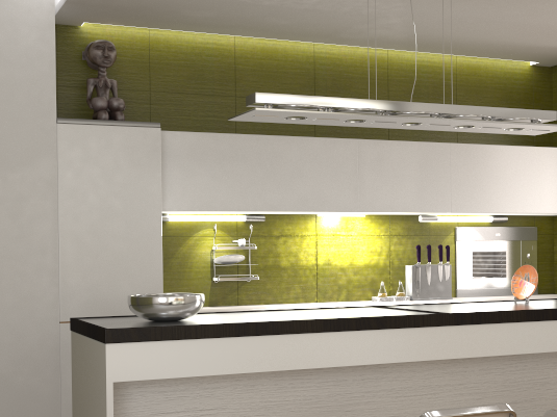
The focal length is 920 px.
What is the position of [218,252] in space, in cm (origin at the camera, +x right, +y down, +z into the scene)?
(-36, 26, 543)

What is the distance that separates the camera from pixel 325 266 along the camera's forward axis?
5708mm

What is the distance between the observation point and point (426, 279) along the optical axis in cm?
582

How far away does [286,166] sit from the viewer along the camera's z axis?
527cm

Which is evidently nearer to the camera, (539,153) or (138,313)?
(138,313)

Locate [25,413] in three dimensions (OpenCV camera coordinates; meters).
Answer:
(-1.24, 1.01, 4.50)

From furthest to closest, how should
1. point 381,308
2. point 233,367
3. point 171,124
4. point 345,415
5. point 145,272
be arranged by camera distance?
point 171,124
point 145,272
point 381,308
point 345,415
point 233,367

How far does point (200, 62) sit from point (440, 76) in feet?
5.44

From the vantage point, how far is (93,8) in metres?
4.82

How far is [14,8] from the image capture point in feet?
15.0

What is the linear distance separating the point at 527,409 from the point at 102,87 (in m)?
2.76

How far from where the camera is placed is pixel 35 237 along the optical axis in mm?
4558

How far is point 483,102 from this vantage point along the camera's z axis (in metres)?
6.23

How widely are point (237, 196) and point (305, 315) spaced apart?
4.43ft

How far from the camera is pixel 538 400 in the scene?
4.33 m

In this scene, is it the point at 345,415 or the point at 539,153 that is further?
the point at 539,153

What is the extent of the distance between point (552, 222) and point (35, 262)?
363 centimetres

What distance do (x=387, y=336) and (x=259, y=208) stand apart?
1.60 m

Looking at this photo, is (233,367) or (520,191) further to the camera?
(520,191)

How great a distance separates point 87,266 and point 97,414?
1.33 meters

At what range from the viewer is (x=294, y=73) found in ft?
18.6

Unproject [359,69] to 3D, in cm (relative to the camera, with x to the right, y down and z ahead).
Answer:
(51, -87, 587)

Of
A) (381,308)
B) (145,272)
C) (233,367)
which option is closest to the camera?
(233,367)
